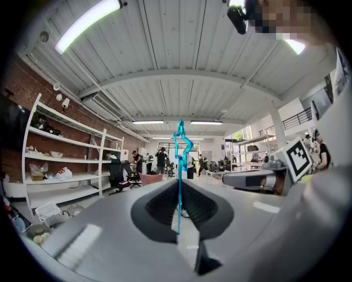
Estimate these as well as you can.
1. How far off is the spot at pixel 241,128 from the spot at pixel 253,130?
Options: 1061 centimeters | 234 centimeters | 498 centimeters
498 centimeters
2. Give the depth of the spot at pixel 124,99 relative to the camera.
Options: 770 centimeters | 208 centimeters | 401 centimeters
208 centimeters
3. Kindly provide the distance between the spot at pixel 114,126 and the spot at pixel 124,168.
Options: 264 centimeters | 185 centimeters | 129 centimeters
185 centimeters
